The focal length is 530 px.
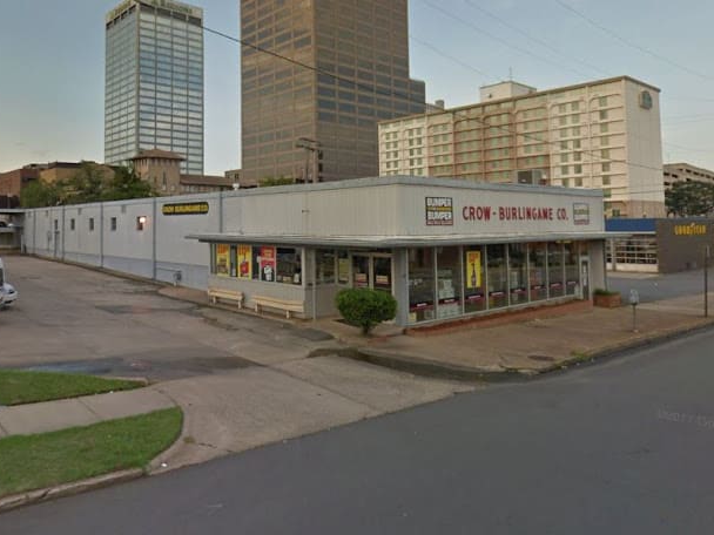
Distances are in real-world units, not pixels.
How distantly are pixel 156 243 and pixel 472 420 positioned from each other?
25.8 m

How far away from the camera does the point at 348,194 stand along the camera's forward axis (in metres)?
17.7

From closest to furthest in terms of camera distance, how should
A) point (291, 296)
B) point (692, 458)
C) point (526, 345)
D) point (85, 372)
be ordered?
point (692, 458) < point (85, 372) < point (526, 345) < point (291, 296)

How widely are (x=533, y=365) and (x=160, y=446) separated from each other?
8.93m

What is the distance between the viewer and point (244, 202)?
896 inches

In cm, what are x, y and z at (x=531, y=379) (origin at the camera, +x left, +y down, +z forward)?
(-382, 246, 1182)

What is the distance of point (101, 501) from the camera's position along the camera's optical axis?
219 inches

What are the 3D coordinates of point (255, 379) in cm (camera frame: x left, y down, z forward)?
(212, 234, 1101)

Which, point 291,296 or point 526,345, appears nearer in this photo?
point 526,345

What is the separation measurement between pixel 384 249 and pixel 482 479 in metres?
11.3

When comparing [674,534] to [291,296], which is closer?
[674,534]

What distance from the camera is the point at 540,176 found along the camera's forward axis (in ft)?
85.7

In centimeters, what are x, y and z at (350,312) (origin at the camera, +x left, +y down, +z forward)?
(20, 132, 1551)

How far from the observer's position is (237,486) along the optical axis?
5.98 meters

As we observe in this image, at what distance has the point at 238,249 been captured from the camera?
71.8ft

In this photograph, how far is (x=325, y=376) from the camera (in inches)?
457

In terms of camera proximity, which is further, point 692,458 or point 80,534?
point 692,458

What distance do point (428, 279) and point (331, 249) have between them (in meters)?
3.66

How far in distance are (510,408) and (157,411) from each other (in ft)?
19.5

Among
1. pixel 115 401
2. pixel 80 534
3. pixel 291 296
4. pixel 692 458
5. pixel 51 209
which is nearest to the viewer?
pixel 80 534

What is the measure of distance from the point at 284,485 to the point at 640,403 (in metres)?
6.94

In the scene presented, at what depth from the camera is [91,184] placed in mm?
60249

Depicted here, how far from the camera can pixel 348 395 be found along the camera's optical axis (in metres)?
10.0
